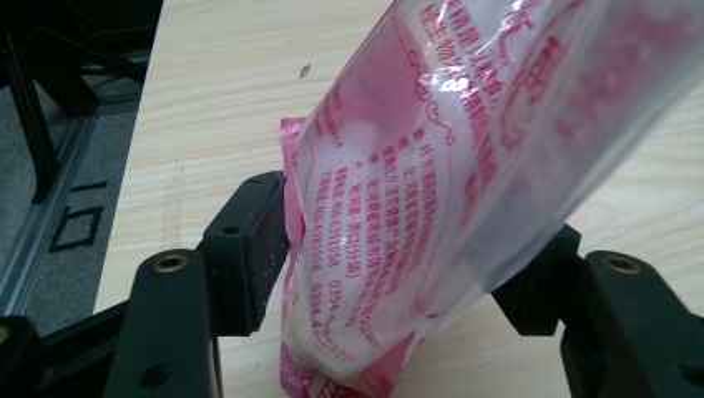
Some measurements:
From where this photo was taken, how far away is the point at (x=156, y=113), in centimetres? Tell me briefly.
It's about 23.4 centimeters away.
Compare the point at (x=580, y=289) with the point at (x=226, y=359): which one is closer to the camera? Tell me briefly.
The point at (x=580, y=289) is closer to the camera.
how far apart the point at (x=156, y=113) and the point at (x=226, y=359)
(in centimetres) Tell me briefly.
16.8 centimeters or so.
Along the viewing direction, how far away is the point at (x=236, y=372), in centimetres? Tell me briefly.
Close to 14.2 centimeters.
From where this photo was taken, how far away is the point at (x=537, y=364), in centimetres? Tell me briefly.
13.8 centimeters.
Tell me how far it is between the point at (x=236, y=372) and the point at (x=180, y=214). (in centimetres) Tell me briefly.
Around 8.7 centimeters, point to point.
